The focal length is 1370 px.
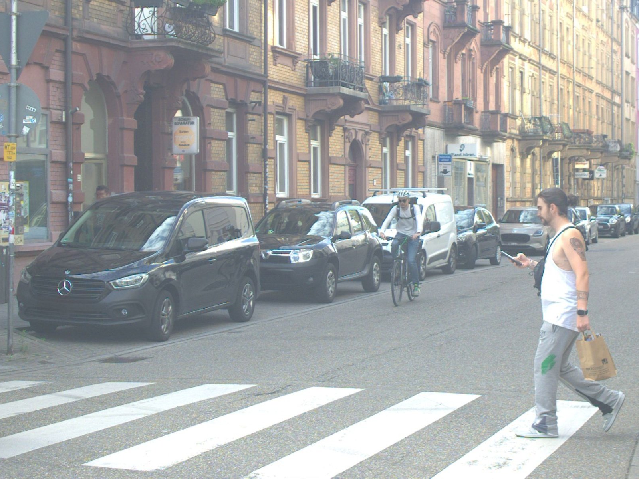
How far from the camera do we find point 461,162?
153 feet

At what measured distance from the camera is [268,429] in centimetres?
959

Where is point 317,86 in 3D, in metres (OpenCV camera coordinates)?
(-0.05, -3.92, 35.38)

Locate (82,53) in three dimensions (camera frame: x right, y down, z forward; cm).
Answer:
(-413, -323, 2383)

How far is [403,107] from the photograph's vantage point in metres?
41.4

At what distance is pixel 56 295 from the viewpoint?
16334 mm

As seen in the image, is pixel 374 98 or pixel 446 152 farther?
pixel 446 152

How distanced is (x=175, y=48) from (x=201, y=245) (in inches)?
348

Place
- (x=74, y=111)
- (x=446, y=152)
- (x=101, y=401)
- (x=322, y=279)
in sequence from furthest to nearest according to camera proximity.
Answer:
(x=446, y=152) → (x=74, y=111) → (x=322, y=279) → (x=101, y=401)

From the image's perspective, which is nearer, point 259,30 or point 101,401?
point 101,401

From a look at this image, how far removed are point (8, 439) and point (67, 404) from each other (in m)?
1.80

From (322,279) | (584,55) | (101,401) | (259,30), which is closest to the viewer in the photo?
(101,401)

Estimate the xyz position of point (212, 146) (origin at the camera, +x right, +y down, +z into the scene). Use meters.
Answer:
(-2.30, -1.97, 29.29)

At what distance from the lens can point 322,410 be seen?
34.6 feet

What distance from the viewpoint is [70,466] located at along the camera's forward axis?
8.12m

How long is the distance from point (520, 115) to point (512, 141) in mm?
1221

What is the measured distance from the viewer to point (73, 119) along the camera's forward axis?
77.5 feet

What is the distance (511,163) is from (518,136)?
234 centimetres

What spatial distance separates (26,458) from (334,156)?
95.6ft

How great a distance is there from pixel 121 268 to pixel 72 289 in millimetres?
655

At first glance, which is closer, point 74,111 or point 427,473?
point 427,473

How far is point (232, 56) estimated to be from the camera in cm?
2732

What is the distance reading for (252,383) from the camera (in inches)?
487
